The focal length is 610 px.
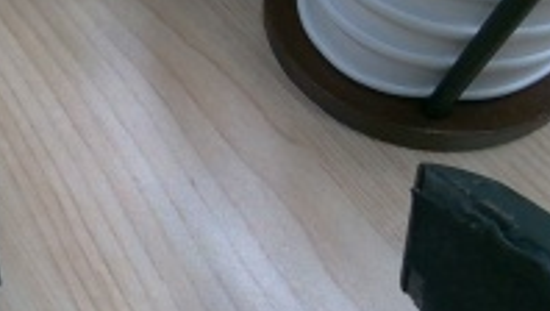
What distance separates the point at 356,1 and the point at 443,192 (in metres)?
0.09

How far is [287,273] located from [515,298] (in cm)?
9.9

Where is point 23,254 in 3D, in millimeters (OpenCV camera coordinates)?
(-74, 29, 169)

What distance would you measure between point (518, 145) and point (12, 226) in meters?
0.15

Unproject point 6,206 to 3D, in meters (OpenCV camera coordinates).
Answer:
(-0.082, 0.016, 0.175)

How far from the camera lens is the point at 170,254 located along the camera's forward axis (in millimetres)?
174

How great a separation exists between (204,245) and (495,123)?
9.1cm

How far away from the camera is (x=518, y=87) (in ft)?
0.63

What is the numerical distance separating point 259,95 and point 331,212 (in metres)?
0.04

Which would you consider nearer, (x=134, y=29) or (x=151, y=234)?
(x=151, y=234)

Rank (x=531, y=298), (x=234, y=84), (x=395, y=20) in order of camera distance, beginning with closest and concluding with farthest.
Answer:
1. (x=531, y=298)
2. (x=395, y=20)
3. (x=234, y=84)

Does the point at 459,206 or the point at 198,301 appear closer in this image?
the point at 459,206

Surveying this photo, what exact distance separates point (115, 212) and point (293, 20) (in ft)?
0.28

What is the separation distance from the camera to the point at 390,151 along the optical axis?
196mm

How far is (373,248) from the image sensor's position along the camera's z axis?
18.1cm

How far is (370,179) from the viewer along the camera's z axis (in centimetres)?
19.1

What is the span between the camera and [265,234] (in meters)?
0.18

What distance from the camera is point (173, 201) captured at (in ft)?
0.59

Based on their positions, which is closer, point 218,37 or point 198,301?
point 198,301

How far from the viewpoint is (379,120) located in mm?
190

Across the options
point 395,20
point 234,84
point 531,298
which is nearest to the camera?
point 531,298

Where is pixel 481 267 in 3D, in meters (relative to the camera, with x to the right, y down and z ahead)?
(0.027, 0.015, 0.087)

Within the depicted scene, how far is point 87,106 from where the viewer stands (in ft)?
0.64
